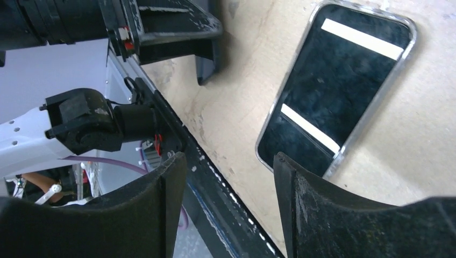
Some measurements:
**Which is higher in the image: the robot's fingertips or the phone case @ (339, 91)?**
The phone case @ (339, 91) is higher in the image.

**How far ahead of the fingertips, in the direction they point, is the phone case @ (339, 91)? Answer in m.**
The axial distance from the jaws to the phone case @ (339, 91) is 0.049 m.

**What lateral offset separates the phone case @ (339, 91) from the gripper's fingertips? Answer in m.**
I need to move sideways to line up with the phone case @ (339, 91), and the move is 0.080 m right.

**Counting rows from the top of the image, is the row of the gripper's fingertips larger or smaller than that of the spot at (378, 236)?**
The row number is smaller for the gripper's fingertips.

